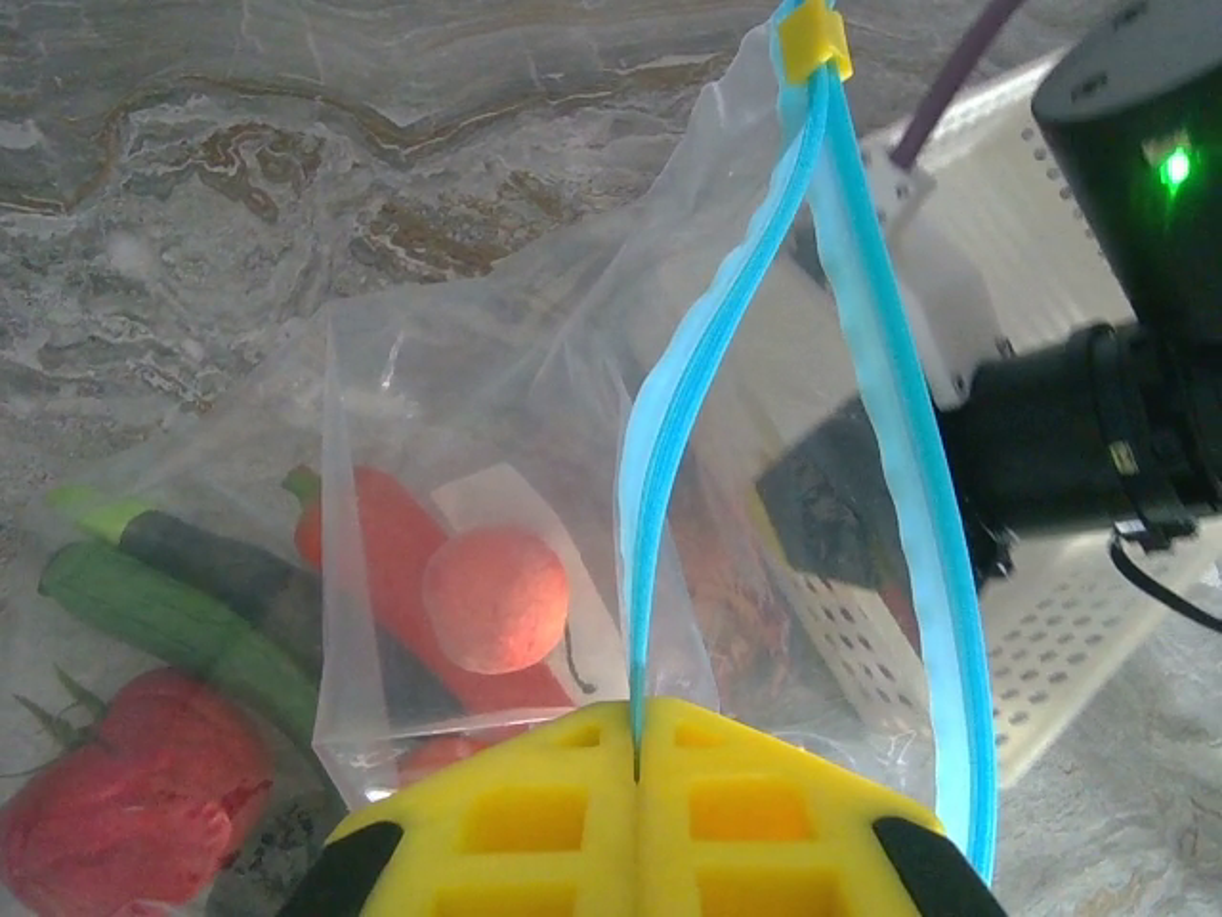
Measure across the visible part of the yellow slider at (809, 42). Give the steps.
Actual size ≈ 1.2 cm
Edges: (779, 47), (847, 37)
Size in the image = √((847 - 779)² + (47 - 37)²) = 69 px
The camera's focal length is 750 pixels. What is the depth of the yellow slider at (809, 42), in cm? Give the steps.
Distance from the camera = focal length · actual size / size in the image = 750 · 1.2 / 69 = 13.0 cm
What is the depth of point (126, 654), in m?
0.277
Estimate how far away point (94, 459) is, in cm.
28.7
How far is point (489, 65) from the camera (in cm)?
38.3
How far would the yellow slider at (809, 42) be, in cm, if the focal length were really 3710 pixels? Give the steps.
Distance from the camera = focal length · actual size / size in the image = 3710 · 1.2 / 69 = 64.5 cm
